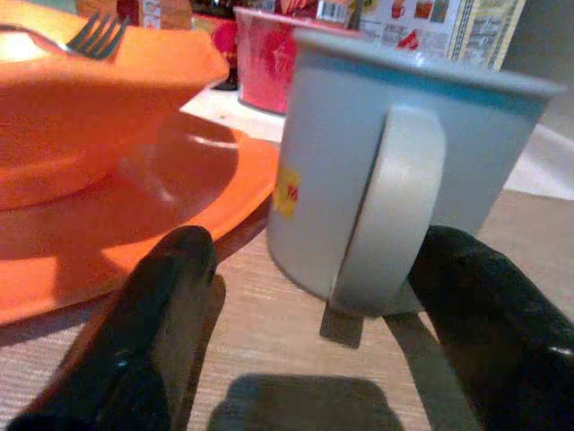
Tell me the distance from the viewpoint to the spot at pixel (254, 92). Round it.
0.34 m
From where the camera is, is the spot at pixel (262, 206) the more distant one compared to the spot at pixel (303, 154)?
yep
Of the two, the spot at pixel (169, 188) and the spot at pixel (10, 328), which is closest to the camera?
the spot at pixel (10, 328)
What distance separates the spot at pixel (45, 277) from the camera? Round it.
0.10 m
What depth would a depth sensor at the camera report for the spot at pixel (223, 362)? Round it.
0.09 m
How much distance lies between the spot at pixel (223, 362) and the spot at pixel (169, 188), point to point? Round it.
0.09 m
